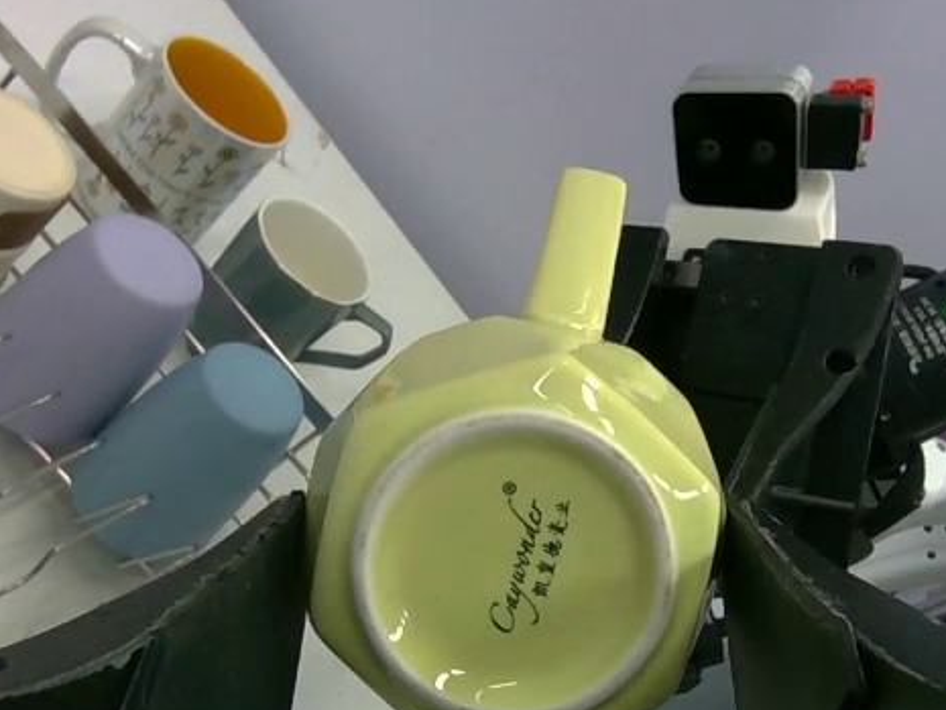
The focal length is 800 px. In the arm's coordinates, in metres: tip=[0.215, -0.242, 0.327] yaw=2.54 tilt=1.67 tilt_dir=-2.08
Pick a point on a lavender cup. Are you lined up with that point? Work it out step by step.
Lavender cup: pixel (90, 320)
Spot straight below the gripper: (518, 548)
Offset right in the image ≈ -0.080 m
Offset up in the image ≈ 0.198 m
Image right, in the arm's axes = (cos(yaw), sin(yaw)) = (cos(2.54), sin(2.54)) = (-0.824, 0.566)
Image up, in the arm's axes = (-sin(yaw), cos(yaw)) = (-0.566, -0.824)
Move = offset right · image right + offset up · image up = -0.080 · (-0.824, 0.566) + 0.198 · (-0.566, -0.824) = (-0.046, -0.208) m
New position = tip + move = (0.215, -0.242) + (-0.046, -0.208) = (0.169, -0.450) m
Distance to move = √((-0.046)² + (-0.208)²) = 0.213 m
Lined up (within 0.02 m)? 0.213 ≥ 0.02, so no
